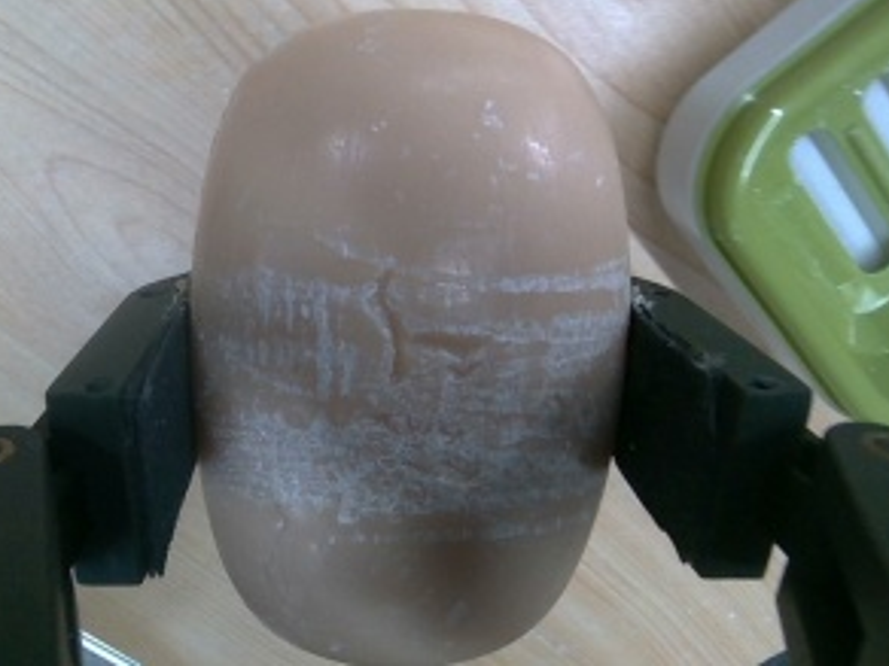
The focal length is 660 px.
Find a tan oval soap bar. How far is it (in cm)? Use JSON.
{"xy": [409, 269], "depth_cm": 7.1}
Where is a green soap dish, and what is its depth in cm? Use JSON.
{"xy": [835, 150], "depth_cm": 14.7}
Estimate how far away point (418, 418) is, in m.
0.076
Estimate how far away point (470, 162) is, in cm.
7.0
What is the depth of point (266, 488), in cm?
8.1
